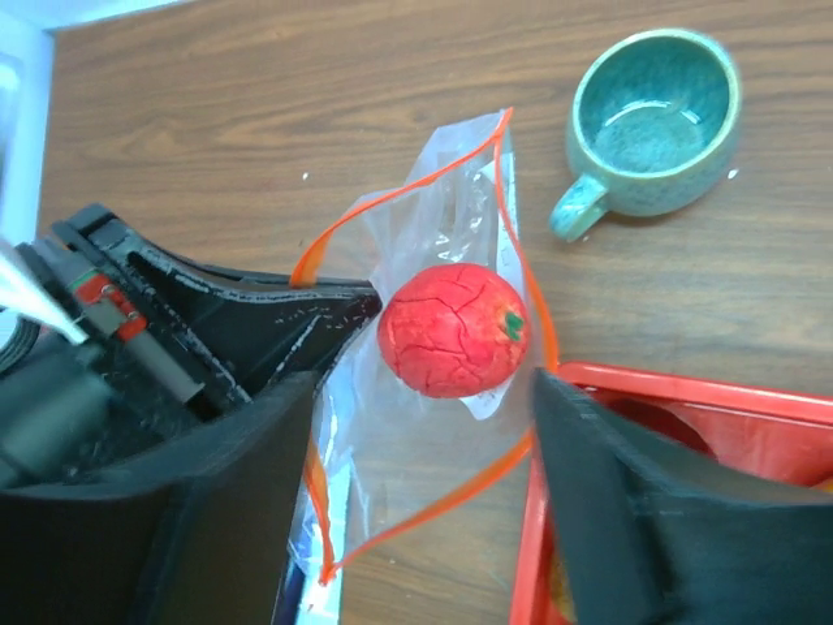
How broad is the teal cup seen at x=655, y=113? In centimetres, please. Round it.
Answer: I'd say 10 centimetres.
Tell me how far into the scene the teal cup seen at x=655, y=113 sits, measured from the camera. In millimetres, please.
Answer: 370 millimetres from the camera.
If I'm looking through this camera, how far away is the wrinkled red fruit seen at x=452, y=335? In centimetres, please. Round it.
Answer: 22 centimetres, roughly.
